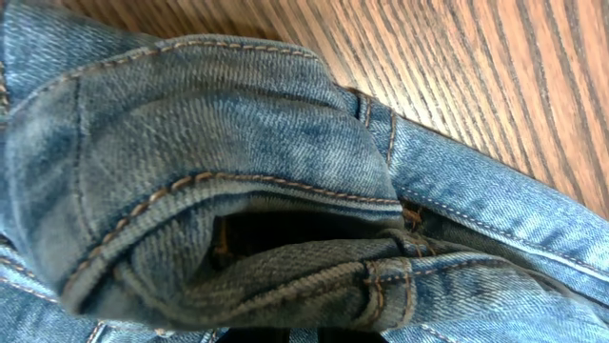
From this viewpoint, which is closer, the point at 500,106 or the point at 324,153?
the point at 324,153

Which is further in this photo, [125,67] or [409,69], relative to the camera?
[409,69]

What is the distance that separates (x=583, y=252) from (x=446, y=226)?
0.174 ft

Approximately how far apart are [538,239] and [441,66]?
0.068 m

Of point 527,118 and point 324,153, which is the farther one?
point 527,118

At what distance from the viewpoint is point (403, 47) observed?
8.6cm

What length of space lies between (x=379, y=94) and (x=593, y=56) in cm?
6.7

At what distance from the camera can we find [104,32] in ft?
0.227

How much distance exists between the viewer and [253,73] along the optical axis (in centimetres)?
7.1

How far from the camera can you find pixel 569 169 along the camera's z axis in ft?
0.343

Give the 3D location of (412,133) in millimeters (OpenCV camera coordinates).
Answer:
(31, -11, 90)

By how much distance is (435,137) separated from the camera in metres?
0.093

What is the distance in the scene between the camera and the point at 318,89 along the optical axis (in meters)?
0.078

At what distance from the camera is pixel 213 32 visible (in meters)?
0.079

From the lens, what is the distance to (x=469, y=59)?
8.9 cm

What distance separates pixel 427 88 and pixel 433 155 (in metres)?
0.020

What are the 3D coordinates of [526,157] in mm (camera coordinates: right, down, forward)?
(73, -5, 102)

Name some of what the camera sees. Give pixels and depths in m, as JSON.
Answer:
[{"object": "bunched waistband", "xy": [239, 125], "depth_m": 0.066}]
